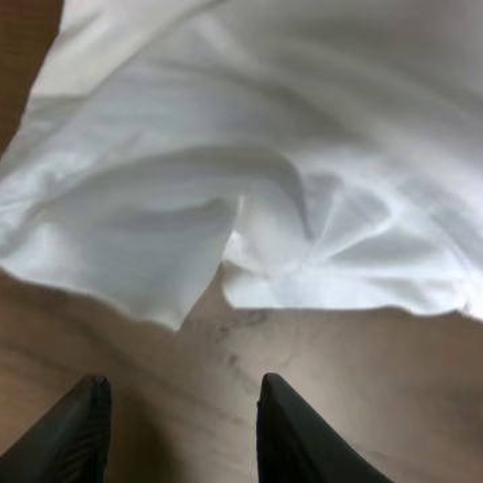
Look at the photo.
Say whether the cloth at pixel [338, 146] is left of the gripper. no
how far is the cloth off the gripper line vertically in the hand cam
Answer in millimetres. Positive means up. +31
